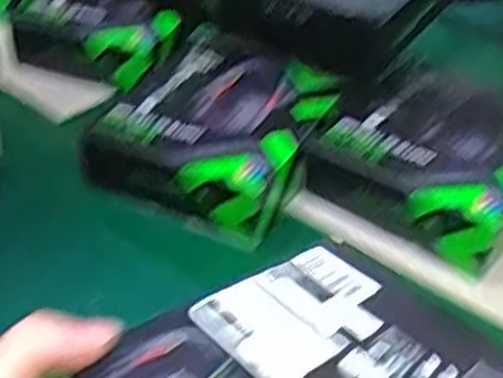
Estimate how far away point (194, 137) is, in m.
0.615
